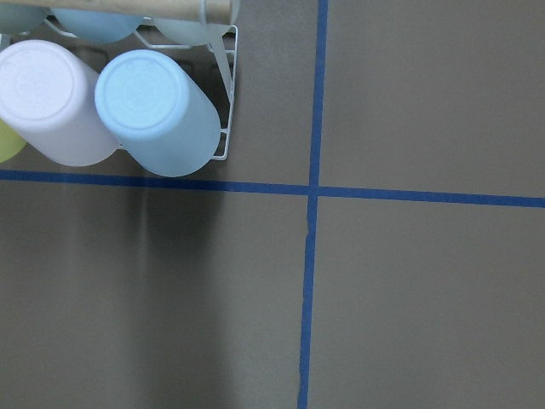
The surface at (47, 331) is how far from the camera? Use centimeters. roughly 38.5 centimeters
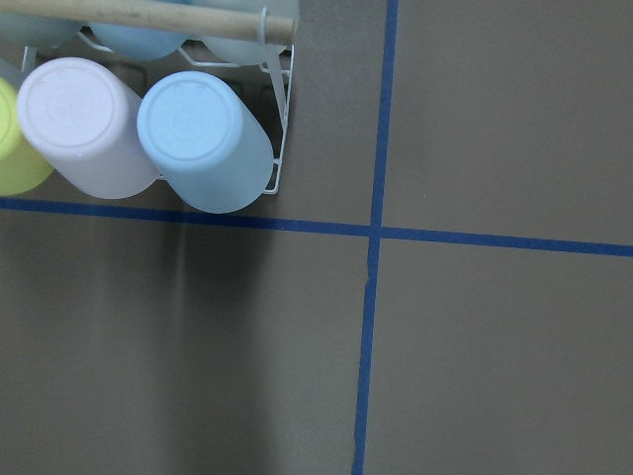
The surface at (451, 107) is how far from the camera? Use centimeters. roughly 40.9 centimeters
